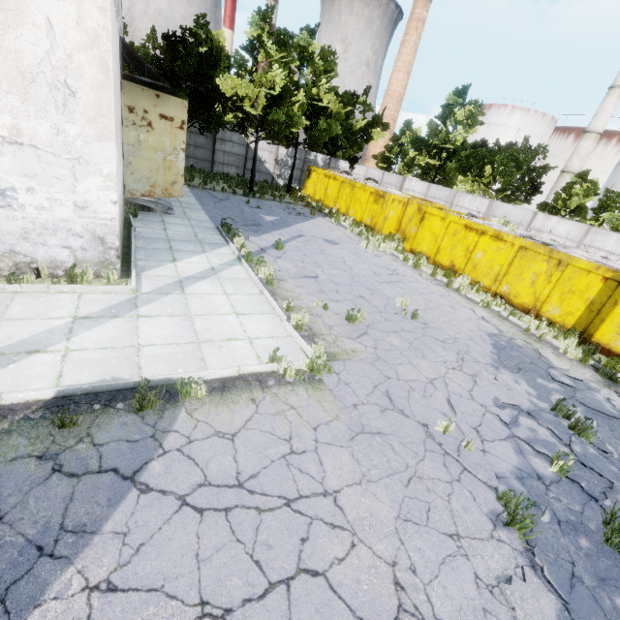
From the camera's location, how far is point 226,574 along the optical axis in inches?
115

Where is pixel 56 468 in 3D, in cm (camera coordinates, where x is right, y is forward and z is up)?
(-276, 338, -173)

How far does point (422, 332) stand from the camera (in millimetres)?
8664

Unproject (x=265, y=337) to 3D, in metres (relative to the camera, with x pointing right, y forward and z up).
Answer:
(-0.94, 6.59, -0.59)

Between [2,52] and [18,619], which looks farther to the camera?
[2,52]

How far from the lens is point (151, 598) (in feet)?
8.72

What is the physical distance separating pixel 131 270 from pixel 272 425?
576 cm

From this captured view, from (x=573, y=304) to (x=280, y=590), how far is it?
12920mm

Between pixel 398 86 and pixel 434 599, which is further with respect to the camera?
pixel 398 86

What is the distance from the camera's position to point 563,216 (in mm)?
26000

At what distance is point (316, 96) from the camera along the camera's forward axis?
23484 millimetres

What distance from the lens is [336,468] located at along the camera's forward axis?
4.20 metres

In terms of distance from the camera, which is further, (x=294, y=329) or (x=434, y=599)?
(x=294, y=329)

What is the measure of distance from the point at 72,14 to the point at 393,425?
8483 mm

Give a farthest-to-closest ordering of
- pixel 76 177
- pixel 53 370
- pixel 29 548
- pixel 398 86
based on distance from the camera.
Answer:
pixel 398 86 → pixel 76 177 → pixel 53 370 → pixel 29 548

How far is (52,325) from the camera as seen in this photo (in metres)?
5.34

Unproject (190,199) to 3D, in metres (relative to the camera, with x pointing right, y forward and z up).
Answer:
(-6.35, 16.45, 5.89)

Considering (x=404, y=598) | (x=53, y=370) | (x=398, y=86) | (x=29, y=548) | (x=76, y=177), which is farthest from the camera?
(x=398, y=86)

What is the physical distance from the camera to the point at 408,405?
563 centimetres

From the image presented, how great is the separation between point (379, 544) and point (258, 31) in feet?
83.0

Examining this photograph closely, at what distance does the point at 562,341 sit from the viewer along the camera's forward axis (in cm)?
1018

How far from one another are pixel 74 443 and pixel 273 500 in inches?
96.5

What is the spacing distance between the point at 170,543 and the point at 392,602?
225 cm
